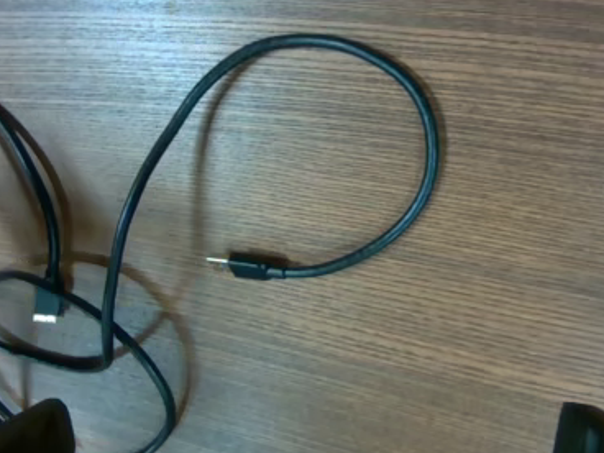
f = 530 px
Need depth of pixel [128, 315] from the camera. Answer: 303 mm
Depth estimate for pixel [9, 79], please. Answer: 294 mm
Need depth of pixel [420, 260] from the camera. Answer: 242 mm
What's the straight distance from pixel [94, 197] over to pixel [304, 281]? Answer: 125 mm
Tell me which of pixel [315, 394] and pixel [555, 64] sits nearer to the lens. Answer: pixel [555, 64]
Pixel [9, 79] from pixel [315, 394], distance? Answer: 236 mm
